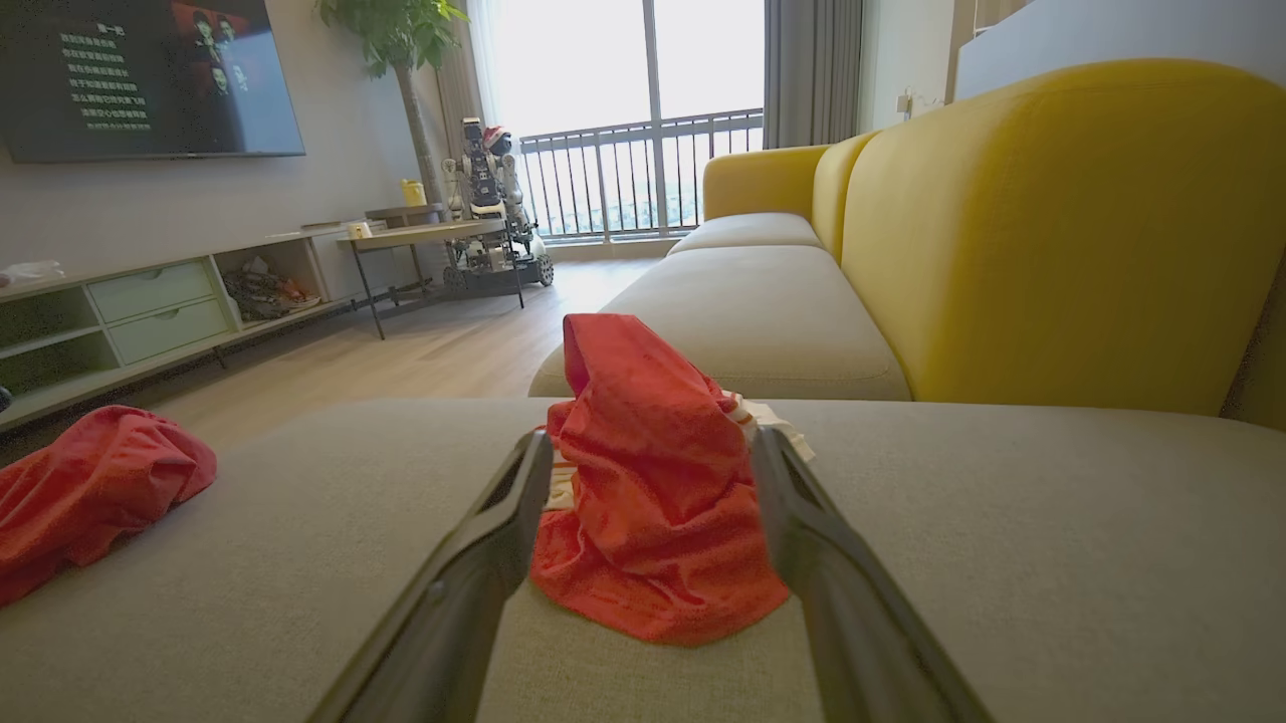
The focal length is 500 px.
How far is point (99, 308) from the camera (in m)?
1.634
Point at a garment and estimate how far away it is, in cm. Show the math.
Location: (653, 502)
Opposite edges: (653, 642), (682, 357)
Apparent size = sqrt((682 - 653)^2 + (642 - 357)^2) = 286 px
Physical size: about 15.0 cm
Depth = focal length * physical size / apparent size = 500 * 15.0 / 286 = 26.2 cm
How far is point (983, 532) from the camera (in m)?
0.307
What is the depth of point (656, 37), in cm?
329.2
